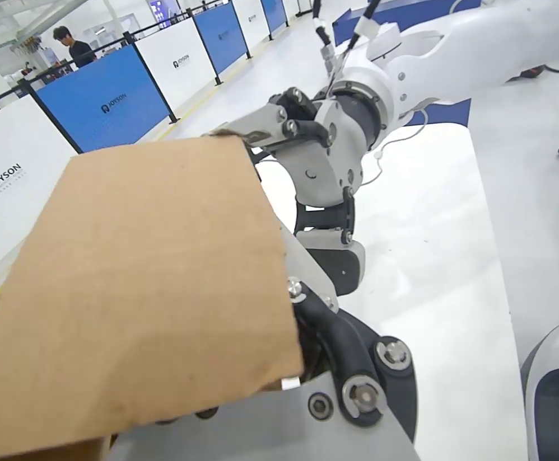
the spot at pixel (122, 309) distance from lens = 6 centimetres.
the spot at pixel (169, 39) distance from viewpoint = 337 centimetres.
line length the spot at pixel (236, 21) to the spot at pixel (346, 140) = 593 centimetres.
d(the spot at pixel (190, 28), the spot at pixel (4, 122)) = 290 centimetres.
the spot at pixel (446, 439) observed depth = 27 centimetres.
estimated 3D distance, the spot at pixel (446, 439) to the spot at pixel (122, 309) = 35 centimetres.
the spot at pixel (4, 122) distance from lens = 192 centimetres.
